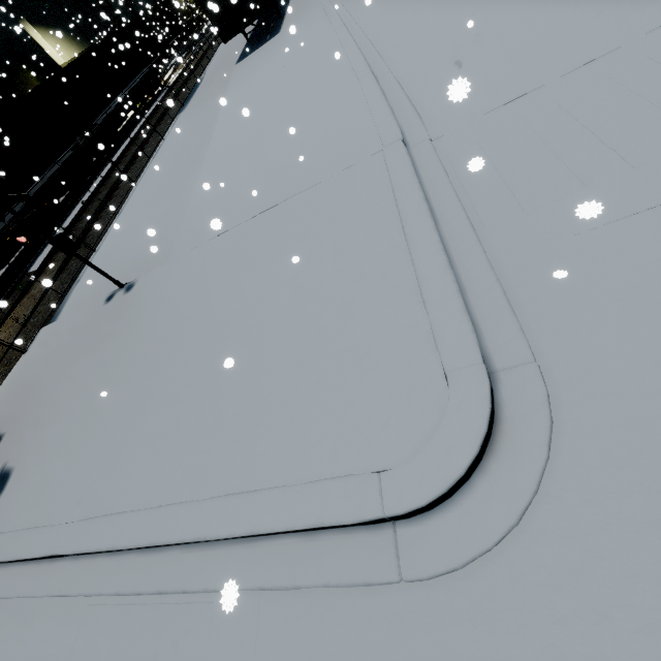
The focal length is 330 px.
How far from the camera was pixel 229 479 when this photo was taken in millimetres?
3416

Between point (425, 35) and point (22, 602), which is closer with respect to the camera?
point (22, 602)

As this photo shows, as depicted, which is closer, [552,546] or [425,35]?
[552,546]

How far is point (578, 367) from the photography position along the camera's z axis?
2.71 meters

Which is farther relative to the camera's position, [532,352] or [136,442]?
[136,442]

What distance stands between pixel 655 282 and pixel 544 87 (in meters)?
3.80

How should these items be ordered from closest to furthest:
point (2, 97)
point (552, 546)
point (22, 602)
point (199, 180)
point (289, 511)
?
point (552, 546) < point (289, 511) < point (22, 602) < point (199, 180) < point (2, 97)

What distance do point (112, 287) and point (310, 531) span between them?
8.67m

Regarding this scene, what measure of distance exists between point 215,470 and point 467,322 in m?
3.01

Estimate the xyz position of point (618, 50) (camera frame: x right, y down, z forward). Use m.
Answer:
(3.95, -3.85, 4.54)

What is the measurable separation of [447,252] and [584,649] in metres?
3.42

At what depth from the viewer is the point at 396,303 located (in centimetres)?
363

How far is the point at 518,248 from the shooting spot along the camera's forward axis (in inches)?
141

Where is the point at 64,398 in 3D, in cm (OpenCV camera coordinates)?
(-493, 125, 613)

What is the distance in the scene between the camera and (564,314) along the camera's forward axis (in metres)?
2.99

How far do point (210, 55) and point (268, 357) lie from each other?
30.5 metres

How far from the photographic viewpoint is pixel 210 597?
10.3 ft

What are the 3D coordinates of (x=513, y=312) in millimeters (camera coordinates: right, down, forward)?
(1754, -173, 3162)

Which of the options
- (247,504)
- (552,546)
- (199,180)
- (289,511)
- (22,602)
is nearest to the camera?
(552,546)

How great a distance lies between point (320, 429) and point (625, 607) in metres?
2.33

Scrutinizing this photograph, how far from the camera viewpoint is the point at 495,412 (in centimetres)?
277

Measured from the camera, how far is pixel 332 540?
9.26 ft

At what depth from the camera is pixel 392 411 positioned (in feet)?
9.80
